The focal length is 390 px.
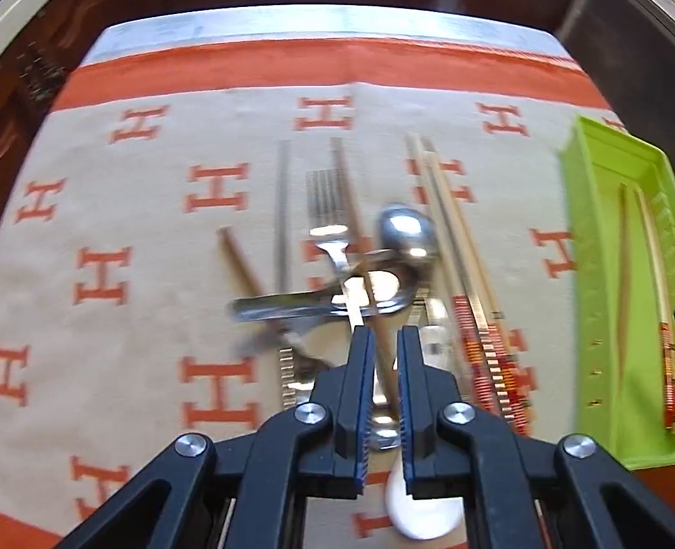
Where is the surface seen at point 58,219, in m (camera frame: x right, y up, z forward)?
(-0.233, 0.037, 0.260)

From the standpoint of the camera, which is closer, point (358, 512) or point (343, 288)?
point (358, 512)

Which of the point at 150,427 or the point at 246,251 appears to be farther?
the point at 246,251

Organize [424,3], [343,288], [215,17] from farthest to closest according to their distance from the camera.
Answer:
[424,3] > [215,17] > [343,288]

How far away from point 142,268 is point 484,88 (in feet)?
1.19

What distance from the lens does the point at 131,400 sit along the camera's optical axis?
211 millimetres

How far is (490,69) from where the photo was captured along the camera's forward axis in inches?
14.80

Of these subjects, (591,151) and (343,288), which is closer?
(343,288)

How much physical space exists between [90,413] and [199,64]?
33.7 centimetres

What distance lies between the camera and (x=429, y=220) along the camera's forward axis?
27.6 centimetres

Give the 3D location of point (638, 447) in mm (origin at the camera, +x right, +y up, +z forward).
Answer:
(209, -135, 199)

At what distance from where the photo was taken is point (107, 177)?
0.920 feet

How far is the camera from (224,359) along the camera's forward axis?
227 millimetres

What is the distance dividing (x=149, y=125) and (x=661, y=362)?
0.48 meters

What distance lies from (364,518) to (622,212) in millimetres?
335

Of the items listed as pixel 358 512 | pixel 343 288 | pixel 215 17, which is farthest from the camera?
pixel 215 17

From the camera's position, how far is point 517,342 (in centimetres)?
23.9

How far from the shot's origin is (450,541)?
18.2 centimetres

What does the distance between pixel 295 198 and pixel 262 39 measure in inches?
9.14

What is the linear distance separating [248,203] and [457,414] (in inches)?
9.11

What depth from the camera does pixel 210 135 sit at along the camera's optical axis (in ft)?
1.00

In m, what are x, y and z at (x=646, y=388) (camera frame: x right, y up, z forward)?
(0.229, -0.096, 0.219)

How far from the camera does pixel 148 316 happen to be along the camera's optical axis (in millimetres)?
235
